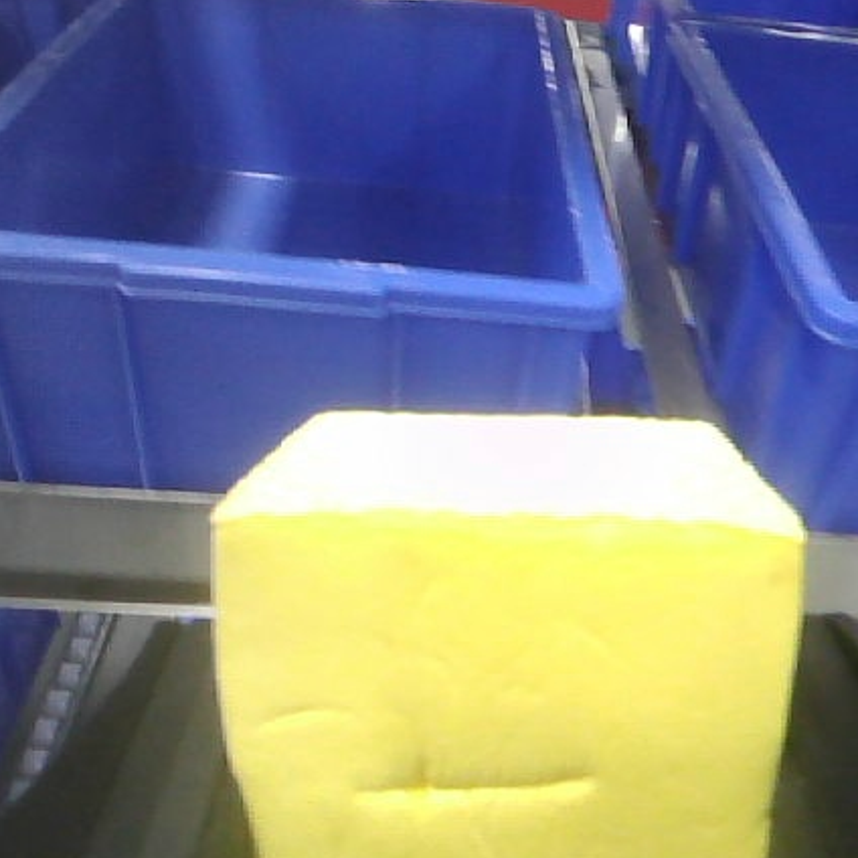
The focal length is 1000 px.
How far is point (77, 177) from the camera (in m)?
0.756
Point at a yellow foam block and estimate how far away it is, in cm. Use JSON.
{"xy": [506, 670], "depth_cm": 8.3}
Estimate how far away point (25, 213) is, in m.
0.627
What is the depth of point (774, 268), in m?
0.683
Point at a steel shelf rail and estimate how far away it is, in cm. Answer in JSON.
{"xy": [17, 541], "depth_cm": 59.8}
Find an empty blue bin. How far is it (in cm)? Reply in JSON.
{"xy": [260, 223], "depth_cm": 81.7}
